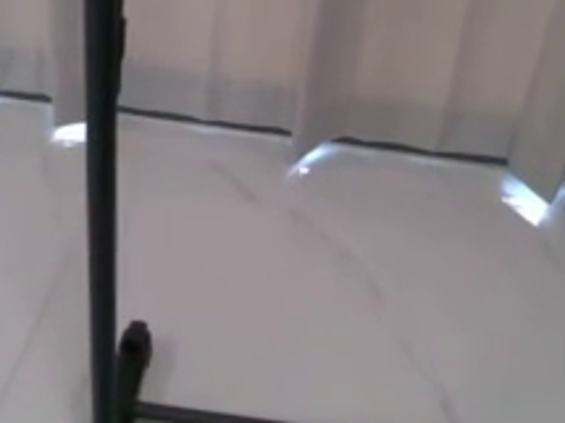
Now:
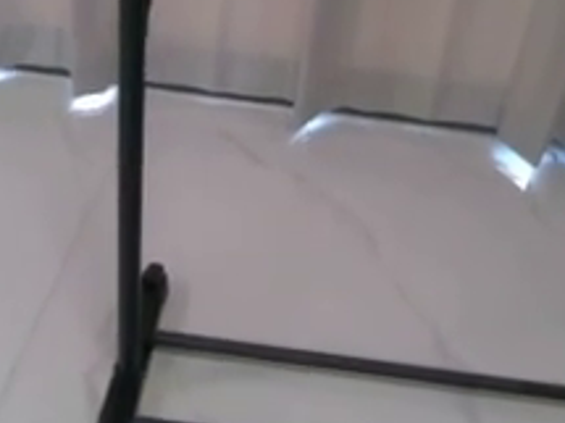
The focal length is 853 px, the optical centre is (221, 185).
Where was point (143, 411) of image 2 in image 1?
out of view
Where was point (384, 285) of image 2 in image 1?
[388, 342]
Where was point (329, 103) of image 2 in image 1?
[329, 133]
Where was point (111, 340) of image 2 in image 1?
[85, 413]
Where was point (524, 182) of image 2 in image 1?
[536, 218]
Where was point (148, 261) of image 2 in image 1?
[128, 315]
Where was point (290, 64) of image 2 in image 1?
[287, 90]
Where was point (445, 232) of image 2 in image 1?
[454, 279]
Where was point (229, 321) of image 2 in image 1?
[218, 387]
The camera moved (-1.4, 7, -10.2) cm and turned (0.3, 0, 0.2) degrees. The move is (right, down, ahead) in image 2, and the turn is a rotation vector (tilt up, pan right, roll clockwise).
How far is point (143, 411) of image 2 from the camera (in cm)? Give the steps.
Same point in image 1: out of view, so can't triangulate
Estimated depth: about 98.8 cm
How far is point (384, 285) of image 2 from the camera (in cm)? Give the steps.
Same point in image 1: (388, 342)
Lens distortion: small
Corrected for the turn = (388, 342) rotated by (-0.3, 0, -0.2) degrees = (389, 346)
Parallax in y = 346 - 285 = 61 px
Pixels from centre = 346 - 185 = 161 px
Depth = (focal length * move down - pixels from centre * move ahead) / parallax = (853 * 7 - 161 * (-10.2)) / 61 = (5971 - (-1642.2)) / 61 = 7613.2 / 61 = 124.8 cm
